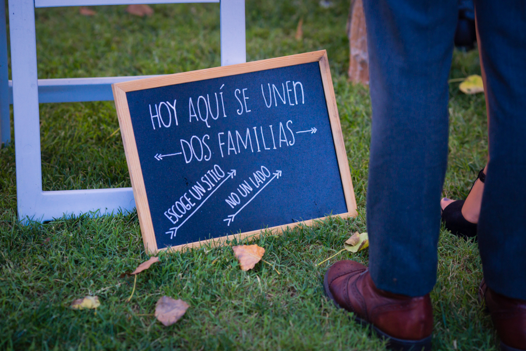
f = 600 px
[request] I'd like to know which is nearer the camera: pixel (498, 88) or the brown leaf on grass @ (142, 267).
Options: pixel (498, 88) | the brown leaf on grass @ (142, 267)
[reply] pixel (498, 88)
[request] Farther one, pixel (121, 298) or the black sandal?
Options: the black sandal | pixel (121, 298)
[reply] the black sandal
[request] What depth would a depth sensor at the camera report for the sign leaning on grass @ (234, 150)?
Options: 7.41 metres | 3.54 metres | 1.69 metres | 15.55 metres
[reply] 1.69 metres
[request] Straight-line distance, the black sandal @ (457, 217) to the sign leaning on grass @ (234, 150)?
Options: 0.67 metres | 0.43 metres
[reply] 0.67 metres
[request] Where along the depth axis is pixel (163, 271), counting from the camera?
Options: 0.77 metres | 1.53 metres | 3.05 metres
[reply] 1.53 metres
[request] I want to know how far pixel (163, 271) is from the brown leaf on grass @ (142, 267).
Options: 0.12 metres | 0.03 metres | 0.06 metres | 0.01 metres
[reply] 0.06 metres
